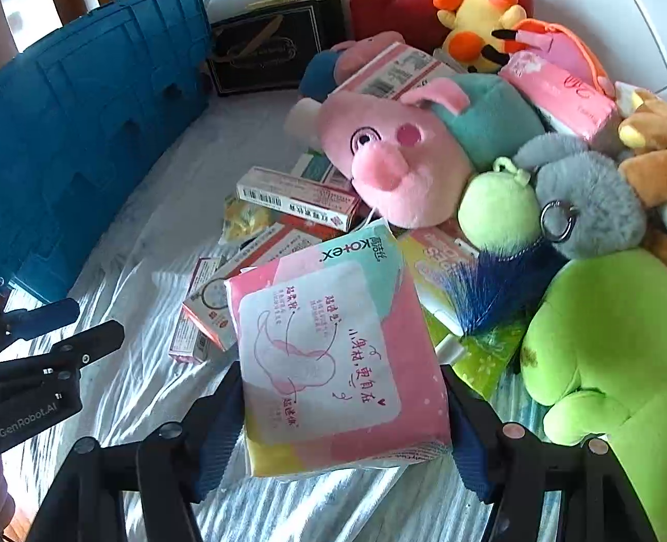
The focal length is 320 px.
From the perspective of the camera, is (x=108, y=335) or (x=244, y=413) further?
(x=108, y=335)

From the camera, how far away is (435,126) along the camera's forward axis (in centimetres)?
19.3

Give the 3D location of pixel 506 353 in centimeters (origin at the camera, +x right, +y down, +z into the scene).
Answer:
(11.1, 5.2, 17.7)

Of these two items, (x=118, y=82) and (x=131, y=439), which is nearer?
(x=131, y=439)

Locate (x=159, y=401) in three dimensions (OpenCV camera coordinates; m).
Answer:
(-0.144, 0.106, 0.217)

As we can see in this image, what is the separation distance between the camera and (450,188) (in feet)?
0.663

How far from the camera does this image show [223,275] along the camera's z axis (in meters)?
0.209

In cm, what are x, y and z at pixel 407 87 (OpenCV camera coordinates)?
(6.8, -17.3, 25.5)

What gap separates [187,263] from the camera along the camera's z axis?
0.995 ft

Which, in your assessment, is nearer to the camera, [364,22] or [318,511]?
[318,511]

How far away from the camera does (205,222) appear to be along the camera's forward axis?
33.5 cm

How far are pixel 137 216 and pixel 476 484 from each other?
1.534ft

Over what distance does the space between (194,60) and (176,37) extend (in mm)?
65

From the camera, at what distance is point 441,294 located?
0.679ft

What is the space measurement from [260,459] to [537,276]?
7.51 inches

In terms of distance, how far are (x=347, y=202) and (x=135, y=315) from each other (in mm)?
238

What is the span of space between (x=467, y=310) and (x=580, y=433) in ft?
0.362

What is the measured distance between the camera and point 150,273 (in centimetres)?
30.2

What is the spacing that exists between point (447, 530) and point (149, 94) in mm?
590

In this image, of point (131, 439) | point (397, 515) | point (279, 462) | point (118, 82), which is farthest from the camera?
point (118, 82)

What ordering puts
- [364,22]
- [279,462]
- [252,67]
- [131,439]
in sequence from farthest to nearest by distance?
[252,67] → [364,22] → [131,439] → [279,462]

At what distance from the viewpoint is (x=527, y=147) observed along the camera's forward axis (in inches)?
6.91

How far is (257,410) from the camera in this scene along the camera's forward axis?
0.090m
